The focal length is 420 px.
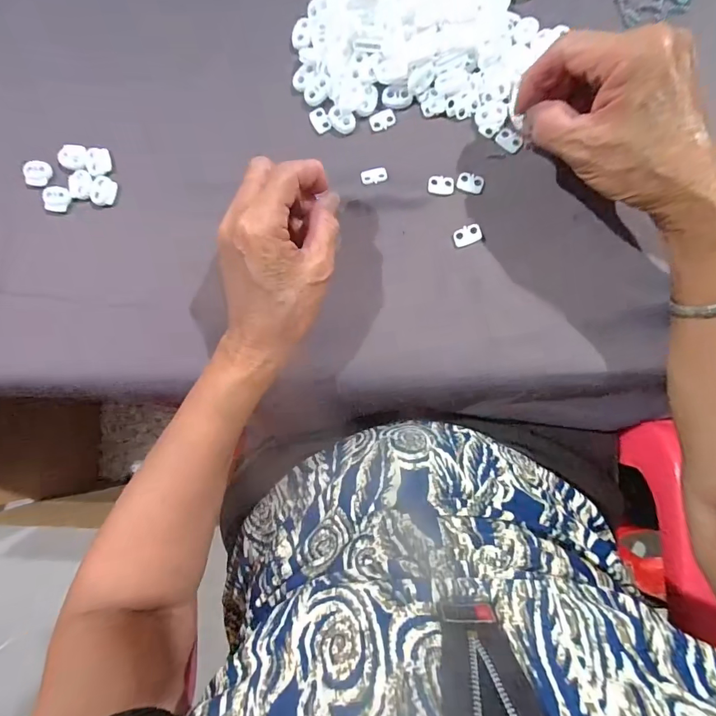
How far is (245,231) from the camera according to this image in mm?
243

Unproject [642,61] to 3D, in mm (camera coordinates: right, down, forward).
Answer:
(143, -149, 233)

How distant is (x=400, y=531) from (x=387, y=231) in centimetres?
21.3

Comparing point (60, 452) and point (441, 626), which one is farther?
point (60, 452)

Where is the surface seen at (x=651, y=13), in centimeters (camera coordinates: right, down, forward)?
(20.5, -24.1, 32.6)

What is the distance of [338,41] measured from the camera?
1.048 feet

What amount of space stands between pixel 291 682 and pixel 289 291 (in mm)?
205

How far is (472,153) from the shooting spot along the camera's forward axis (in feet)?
1.061

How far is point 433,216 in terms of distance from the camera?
0.319 m

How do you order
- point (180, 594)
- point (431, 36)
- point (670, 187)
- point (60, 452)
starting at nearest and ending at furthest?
1. point (670, 187)
2. point (180, 594)
3. point (431, 36)
4. point (60, 452)

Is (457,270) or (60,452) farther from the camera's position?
(60,452)

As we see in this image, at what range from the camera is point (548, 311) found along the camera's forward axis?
1.010 ft

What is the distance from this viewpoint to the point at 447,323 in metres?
0.316

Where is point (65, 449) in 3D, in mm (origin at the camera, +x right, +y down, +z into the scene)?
(-595, 187, 803)

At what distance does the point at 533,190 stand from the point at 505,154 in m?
0.034

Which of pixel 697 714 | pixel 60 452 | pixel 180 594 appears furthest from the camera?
pixel 60 452

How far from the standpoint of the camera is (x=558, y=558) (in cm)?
24.9

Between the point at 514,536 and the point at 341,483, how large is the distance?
0.123 metres

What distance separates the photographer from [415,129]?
0.326m

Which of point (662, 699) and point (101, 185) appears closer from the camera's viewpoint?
point (662, 699)

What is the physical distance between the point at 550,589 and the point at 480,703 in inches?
2.97

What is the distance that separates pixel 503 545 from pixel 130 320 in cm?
115.6

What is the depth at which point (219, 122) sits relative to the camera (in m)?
0.656
